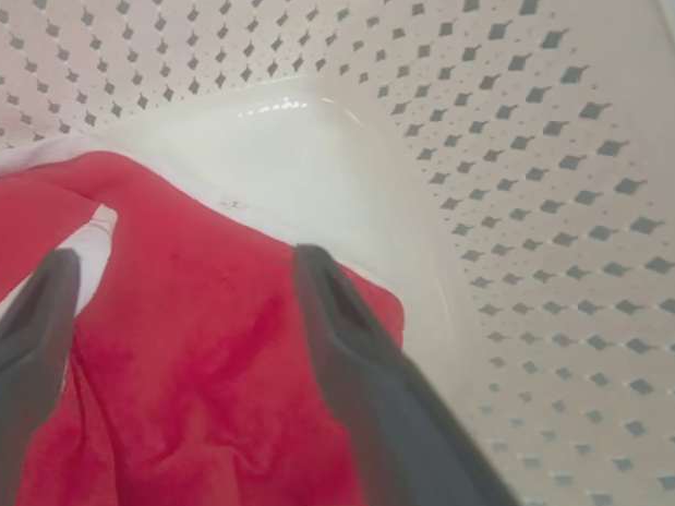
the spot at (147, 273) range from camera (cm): 20.4
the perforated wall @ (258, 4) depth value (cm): 21.0
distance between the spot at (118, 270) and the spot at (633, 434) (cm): 17.5
